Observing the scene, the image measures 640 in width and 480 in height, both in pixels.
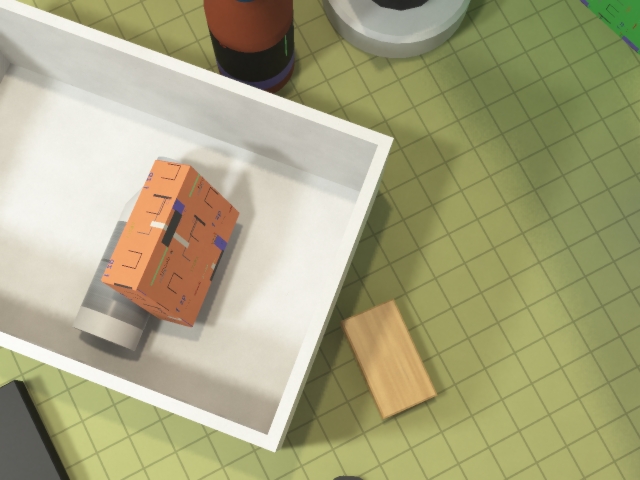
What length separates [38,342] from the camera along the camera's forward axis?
2.136 feet

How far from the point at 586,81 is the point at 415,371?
260 millimetres

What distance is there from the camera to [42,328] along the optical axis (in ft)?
2.143

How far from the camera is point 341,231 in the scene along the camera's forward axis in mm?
671

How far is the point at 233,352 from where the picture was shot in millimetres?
652

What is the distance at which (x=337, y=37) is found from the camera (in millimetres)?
705

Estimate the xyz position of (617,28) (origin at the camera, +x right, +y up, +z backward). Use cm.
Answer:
(22.6, 16.1, -70.2)

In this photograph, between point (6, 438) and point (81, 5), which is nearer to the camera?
point (6, 438)

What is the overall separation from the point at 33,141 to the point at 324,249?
0.230 m

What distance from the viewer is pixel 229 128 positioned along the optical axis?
25.43 inches

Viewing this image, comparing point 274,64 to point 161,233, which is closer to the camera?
point 161,233

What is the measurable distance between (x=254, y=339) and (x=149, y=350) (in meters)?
0.074

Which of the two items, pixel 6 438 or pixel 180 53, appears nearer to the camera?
pixel 6 438

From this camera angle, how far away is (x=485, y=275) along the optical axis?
2.194 feet

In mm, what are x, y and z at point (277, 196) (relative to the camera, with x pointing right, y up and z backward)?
(-31, 32, -676)

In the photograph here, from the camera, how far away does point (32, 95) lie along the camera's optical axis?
2.260ft

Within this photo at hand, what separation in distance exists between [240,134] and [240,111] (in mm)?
51

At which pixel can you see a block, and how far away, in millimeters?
[388,359], 635 millimeters
